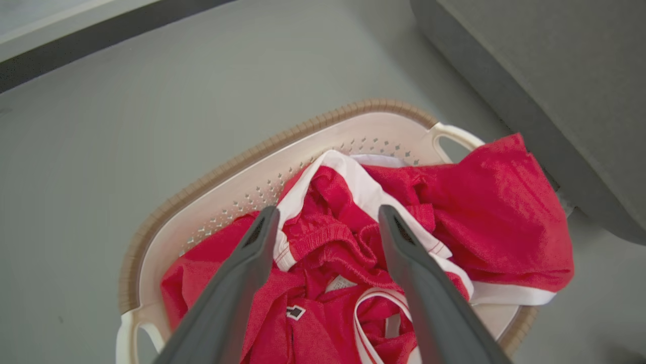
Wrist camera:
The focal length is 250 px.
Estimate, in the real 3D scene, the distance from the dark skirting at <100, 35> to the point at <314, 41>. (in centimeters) 35.5
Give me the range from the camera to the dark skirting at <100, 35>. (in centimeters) 37.5
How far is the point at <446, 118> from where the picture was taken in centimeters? 42.0
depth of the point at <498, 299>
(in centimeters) 20.0
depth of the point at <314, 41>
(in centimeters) 44.9
